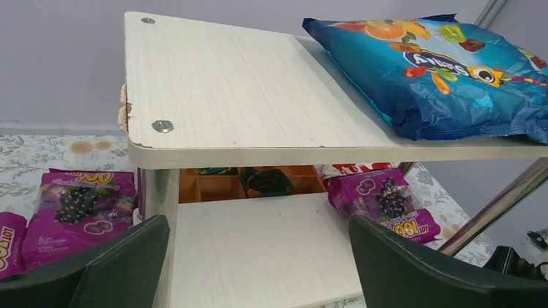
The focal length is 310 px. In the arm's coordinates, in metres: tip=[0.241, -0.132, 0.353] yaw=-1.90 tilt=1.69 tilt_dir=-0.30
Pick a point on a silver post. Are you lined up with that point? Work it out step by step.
Silver post: pixel (545, 167)
Where the gripper would land if it went straight down: (260, 217)
Gap right in the picture ≈ 0.370 m
Gap up in the picture ≈ 0.191 m
Picture right, in the arm's axes = (cos(yaw), sin(yaw)) = (cos(-1.90), sin(-1.90)) = (-0.323, -0.946)
Picture up, in the arm's axes = (-sin(yaw), cos(yaw)) = (0.946, -0.323)
Move = gap right × picture right + gap up × picture up = 0.370 × (-0.323, -0.946) + 0.191 × (0.946, -0.323) = (0.061, -0.412) m
Goal = tip + move = (0.241, -0.132) + (0.061, -0.412) = (0.302, -0.544) m
Length of the move = √(0.061² + (-0.412)²) = 0.416 m
Lined up (within 0.02 m)? 0.416 ≥ 0.02, so no
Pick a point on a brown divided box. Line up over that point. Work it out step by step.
Brown divided box: pixel (202, 187)
Where the gripper would land if it went straight down: (260, 217)
Gap right in the picture ≈ -0.036 m
Gap up in the picture ≈ 0.315 m
Picture right, in the arm's axes = (cos(yaw), sin(yaw)) = (cos(-1.90), sin(-1.90)) = (-0.323, -0.946)
Picture up, in the arm's axes = (-sin(yaw), cos(yaw)) = (0.946, -0.323)
Move = gap right × picture right + gap up × picture up = -0.036 × (-0.323, -0.946) + 0.315 × (0.946, -0.323) = (0.310, -0.068) m
Goal = tip + move = (0.241, -0.132) + (0.310, -0.068) = (0.551, -0.200) m
Length of the move = √(0.310² + (-0.068)²) = 0.317 m
Already lined up (within 0.02 m)? 0.317 ≥ 0.02, so no
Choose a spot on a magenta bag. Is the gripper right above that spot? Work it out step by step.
Magenta bag: pixel (371, 193)
Where the gripper would land if it went straight down: (260, 217)
Gap right in the picture ≈ 0.246 m
Gap up in the picture ≈ 0.277 m
Picture right, in the arm's axes = (cos(yaw), sin(yaw)) = (cos(-1.90), sin(-1.90)) = (-0.323, -0.946)
Picture up, in the arm's axes = (-sin(yaw), cos(yaw)) = (0.946, -0.323)
Move = gap right × picture right + gap up × picture up = 0.246 × (-0.323, -0.946) + 0.277 × (0.946, -0.323) = (0.183, -0.322) m
Goal = tip + move = (0.241, -0.132) + (0.183, -0.322) = (0.424, -0.454) m
Length of the move = √(0.183² + (-0.322)²) = 0.370 m
Lined up (within 0.02 m)? 0.370 ≥ 0.02, so no
